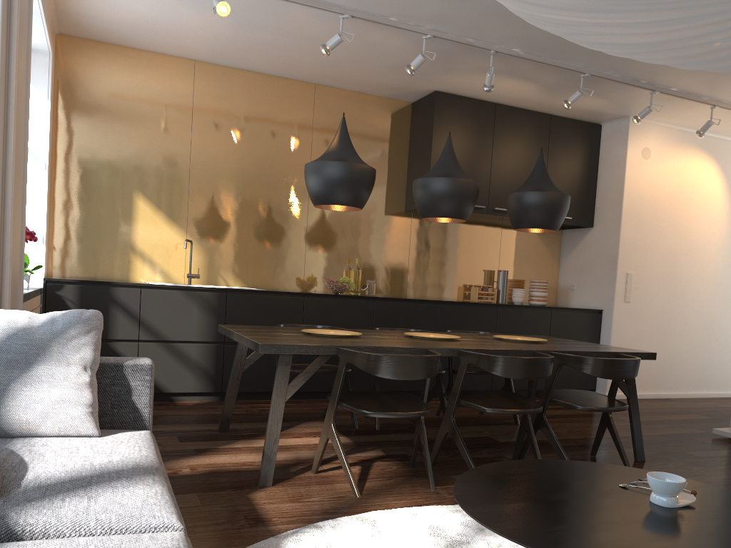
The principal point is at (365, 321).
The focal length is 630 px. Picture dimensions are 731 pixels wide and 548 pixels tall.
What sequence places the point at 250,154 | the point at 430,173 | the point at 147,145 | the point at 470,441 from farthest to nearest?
the point at 250,154 > the point at 147,145 > the point at 470,441 > the point at 430,173

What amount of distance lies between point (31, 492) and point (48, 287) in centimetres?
331

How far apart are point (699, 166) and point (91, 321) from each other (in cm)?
643

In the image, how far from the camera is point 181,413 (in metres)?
4.43

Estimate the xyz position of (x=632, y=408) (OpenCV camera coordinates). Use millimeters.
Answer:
(1658, 540, 3914)

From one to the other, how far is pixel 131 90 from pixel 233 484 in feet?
12.1

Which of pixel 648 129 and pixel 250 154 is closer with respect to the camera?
pixel 250 154

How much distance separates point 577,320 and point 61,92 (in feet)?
16.4

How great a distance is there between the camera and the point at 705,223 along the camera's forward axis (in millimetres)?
6661

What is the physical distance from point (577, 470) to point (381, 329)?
2942 mm

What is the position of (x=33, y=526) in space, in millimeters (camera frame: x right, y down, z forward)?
(-713, 440, 1355)

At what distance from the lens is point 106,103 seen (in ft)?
16.7

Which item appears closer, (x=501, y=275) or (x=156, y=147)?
(x=156, y=147)

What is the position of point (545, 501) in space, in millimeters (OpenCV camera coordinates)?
(446, 446, 1560)

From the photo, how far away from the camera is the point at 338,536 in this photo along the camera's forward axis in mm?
2422

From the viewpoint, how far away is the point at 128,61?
5.14 m

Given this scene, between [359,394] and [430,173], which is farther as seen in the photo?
[430,173]

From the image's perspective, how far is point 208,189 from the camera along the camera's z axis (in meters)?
5.47

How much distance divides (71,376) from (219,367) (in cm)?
288

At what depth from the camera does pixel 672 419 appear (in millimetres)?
5433

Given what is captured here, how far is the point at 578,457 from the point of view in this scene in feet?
12.9

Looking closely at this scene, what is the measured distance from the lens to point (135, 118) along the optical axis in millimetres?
5194

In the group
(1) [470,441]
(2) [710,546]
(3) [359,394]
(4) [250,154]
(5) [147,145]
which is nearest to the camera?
(2) [710,546]
